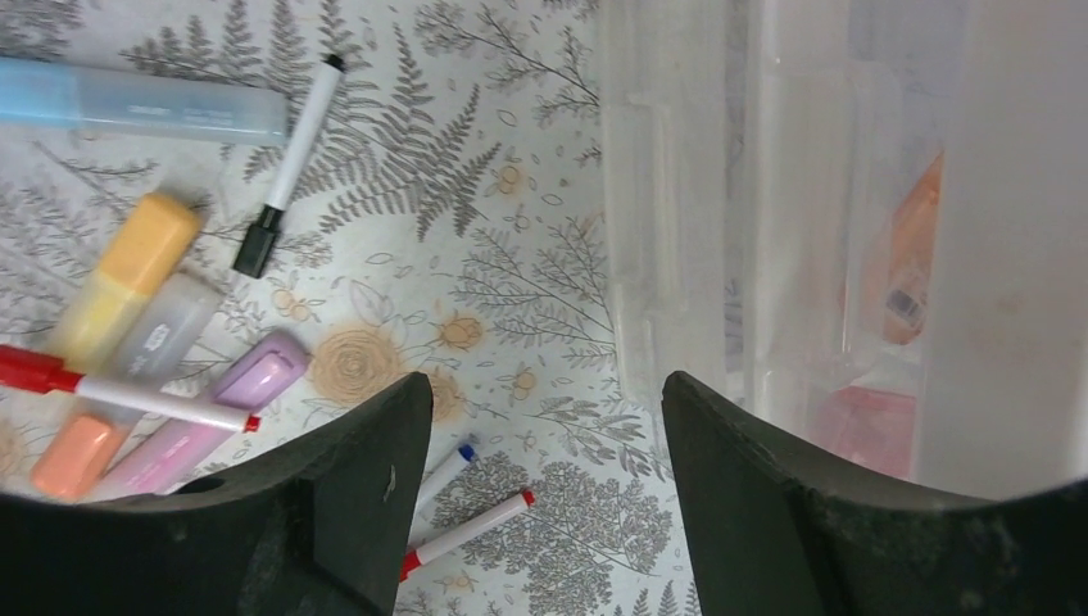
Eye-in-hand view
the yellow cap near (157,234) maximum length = 0.04 metres
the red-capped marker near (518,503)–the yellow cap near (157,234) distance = 0.22 metres
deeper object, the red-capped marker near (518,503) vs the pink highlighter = The red-capped marker
